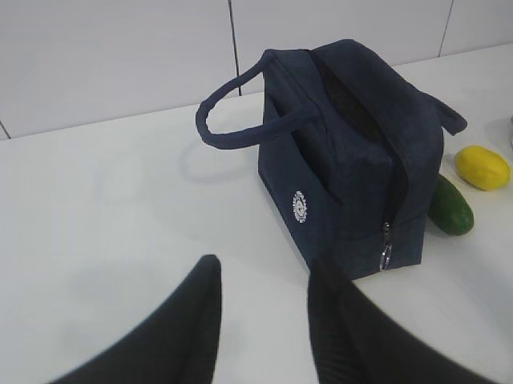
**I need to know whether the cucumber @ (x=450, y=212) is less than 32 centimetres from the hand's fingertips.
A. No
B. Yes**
A

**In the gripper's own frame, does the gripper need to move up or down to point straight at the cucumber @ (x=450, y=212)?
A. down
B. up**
A

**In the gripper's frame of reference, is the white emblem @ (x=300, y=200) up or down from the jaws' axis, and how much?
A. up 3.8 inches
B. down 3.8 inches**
B

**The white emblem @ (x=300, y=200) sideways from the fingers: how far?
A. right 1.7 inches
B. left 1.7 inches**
A

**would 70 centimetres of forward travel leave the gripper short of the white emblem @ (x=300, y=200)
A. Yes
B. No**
B

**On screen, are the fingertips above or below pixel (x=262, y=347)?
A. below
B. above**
B

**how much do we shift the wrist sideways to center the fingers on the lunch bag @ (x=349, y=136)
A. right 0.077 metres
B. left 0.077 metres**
A

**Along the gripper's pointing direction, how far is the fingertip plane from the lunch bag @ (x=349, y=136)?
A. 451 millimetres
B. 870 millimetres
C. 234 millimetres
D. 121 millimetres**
C

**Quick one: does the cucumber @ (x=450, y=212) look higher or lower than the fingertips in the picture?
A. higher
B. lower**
A

